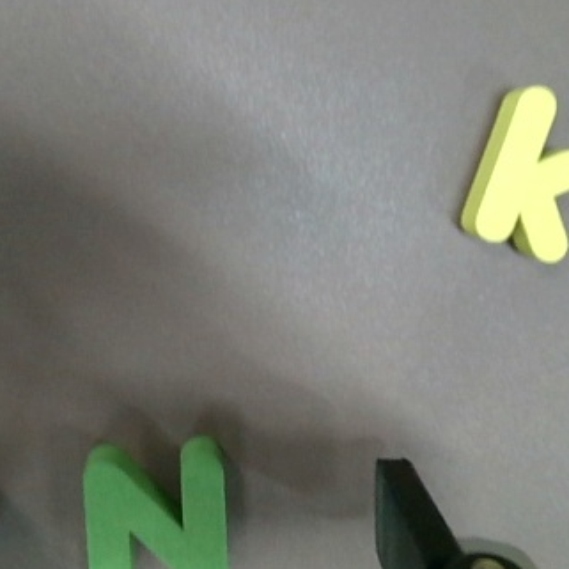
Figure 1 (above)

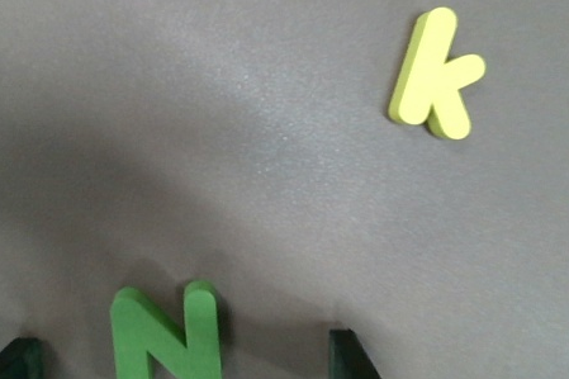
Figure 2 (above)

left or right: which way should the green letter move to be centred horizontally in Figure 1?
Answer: Right.
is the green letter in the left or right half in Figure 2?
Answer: Left.
